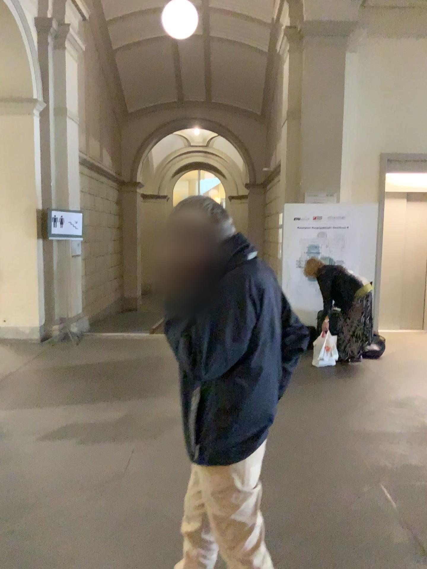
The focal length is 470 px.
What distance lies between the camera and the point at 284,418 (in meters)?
4.00

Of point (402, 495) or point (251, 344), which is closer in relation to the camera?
point (251, 344)

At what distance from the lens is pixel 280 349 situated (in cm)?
159

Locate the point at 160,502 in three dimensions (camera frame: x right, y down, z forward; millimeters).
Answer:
(-308, 1245, 2686)

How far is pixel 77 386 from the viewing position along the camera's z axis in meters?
4.63

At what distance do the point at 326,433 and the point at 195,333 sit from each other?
2684 mm

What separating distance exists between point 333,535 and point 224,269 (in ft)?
5.65

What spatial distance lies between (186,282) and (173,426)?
8.28 feet

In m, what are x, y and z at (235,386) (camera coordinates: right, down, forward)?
(0.06, 0.32, 1.44)

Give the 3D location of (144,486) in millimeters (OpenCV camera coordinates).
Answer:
(-419, 1225, 2844)

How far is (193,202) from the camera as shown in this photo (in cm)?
150

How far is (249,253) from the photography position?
5.01 ft

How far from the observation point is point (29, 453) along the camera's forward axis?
3266 mm

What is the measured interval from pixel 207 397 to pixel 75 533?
4.83ft

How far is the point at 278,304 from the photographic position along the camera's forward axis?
1495mm

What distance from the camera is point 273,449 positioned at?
3.38 meters

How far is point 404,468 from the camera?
3.10 m

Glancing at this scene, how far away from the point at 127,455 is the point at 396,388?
2851mm

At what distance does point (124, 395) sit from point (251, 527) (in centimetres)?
305
